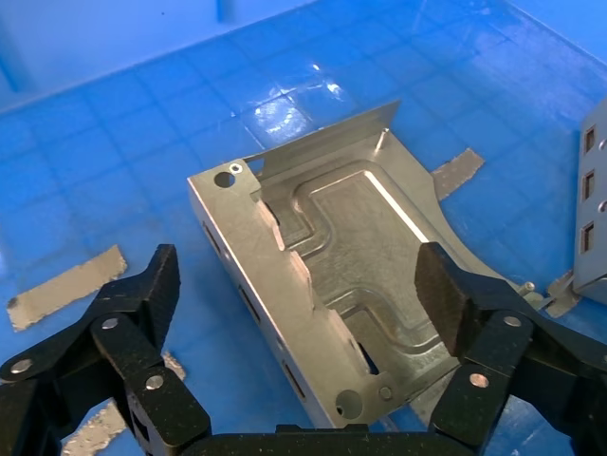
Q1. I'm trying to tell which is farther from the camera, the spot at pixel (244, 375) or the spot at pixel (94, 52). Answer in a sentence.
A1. The spot at pixel (94, 52) is farther.

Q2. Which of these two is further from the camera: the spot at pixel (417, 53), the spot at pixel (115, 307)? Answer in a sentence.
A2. The spot at pixel (417, 53) is further.

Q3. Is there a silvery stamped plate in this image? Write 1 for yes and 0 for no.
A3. 1

